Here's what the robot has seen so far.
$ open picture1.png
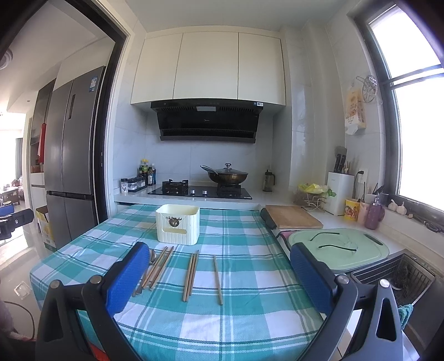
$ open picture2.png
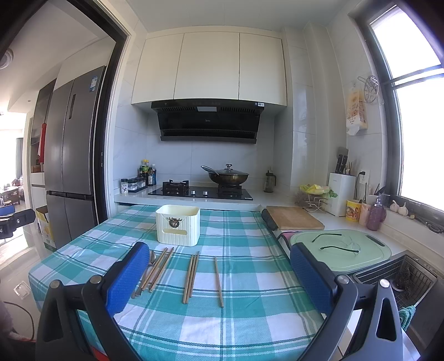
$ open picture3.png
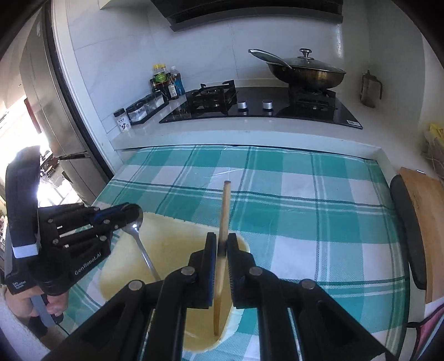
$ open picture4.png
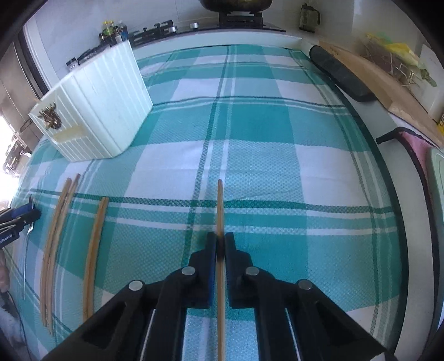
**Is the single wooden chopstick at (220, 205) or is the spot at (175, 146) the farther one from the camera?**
The spot at (175, 146)

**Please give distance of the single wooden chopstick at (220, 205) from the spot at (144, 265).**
84 mm

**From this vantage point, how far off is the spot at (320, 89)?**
228 mm

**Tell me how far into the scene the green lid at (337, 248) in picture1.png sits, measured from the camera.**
426 mm

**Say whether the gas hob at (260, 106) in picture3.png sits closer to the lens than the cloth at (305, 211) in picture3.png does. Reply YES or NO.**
NO

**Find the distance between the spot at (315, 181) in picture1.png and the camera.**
1064 mm

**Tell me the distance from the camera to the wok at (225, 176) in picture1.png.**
1234 mm

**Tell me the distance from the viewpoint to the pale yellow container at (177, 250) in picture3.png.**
210 mm

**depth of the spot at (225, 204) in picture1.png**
1080 mm

